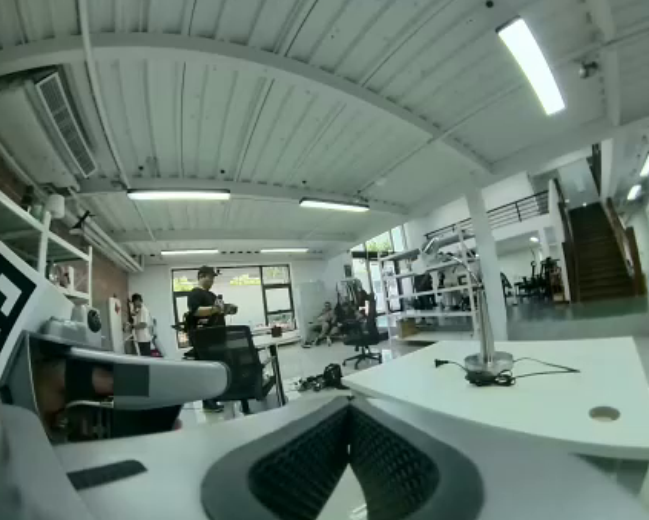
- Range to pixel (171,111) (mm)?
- 1746 mm.
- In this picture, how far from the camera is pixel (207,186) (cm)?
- 290.6 cm.
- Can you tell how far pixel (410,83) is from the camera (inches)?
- 68.9 in.
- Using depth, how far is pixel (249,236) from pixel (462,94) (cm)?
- 418.5 cm.
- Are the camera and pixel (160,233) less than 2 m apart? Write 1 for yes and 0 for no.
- 0
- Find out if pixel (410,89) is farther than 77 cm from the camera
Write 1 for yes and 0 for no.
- 1
